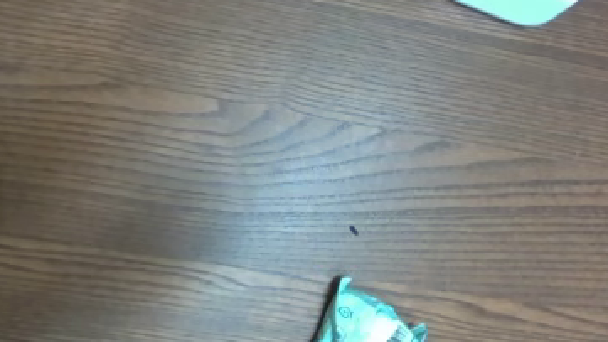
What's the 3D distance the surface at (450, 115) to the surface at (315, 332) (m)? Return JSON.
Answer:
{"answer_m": 0.202}
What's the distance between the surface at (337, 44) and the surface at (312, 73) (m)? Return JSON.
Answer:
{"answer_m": 0.031}
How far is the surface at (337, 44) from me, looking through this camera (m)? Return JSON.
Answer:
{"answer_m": 0.432}
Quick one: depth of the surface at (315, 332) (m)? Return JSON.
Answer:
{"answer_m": 0.417}
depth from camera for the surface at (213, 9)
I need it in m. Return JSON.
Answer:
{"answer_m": 0.412}
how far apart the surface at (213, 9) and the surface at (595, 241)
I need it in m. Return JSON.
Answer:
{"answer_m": 0.364}
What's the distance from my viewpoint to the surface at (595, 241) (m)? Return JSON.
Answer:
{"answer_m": 0.473}
